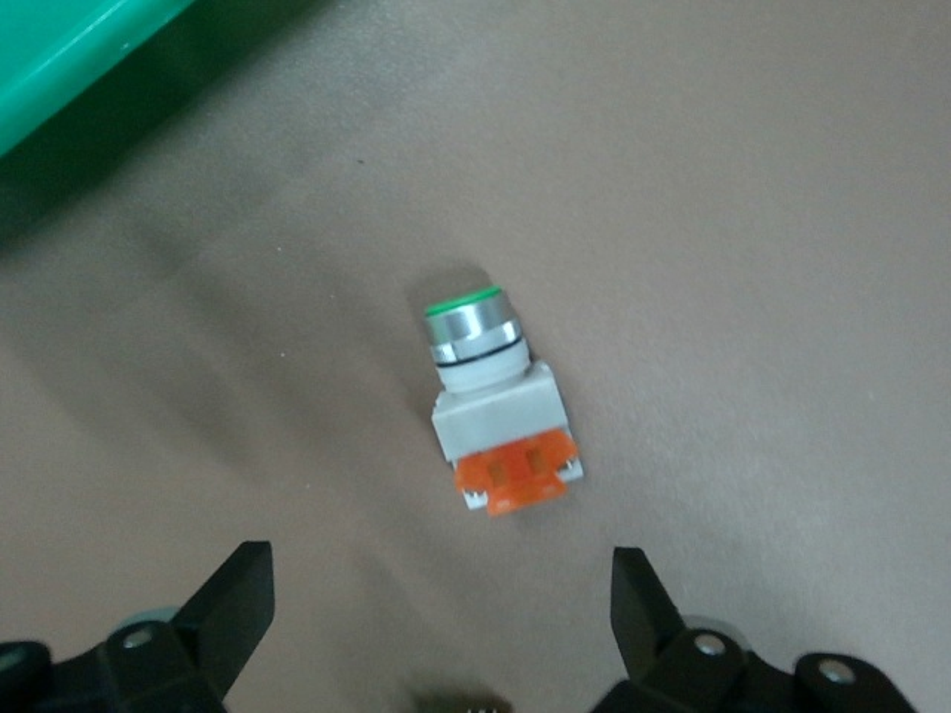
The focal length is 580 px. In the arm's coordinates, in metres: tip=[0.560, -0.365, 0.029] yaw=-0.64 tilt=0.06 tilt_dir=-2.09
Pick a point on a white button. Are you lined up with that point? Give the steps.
White button: pixel (494, 400)
Where the gripper would land: (449, 529)
Offset right in the image ≈ 0.015 m
Offset up in the image ≈ 0.051 m
Image right, in the arm's axes = (cos(yaw), sin(yaw)) = (cos(-0.64), sin(-0.64)) = (0.802, -0.597)
Image up, in the arm's axes = (-sin(yaw), cos(yaw)) = (0.597, 0.802)
Move = offset right × image right + offset up × image up = 0.015 × (0.802, -0.597) + 0.051 × (0.597, 0.802) = (0.042, 0.032) m
New position = tip + move = (0.560, -0.365) + (0.042, 0.032) = (0.602, -0.333) m
Distance to move = √(0.042² + 0.032²) = 0.053 m
Lined up (within 0.02 m)? 0.053 ≥ 0.02, so no
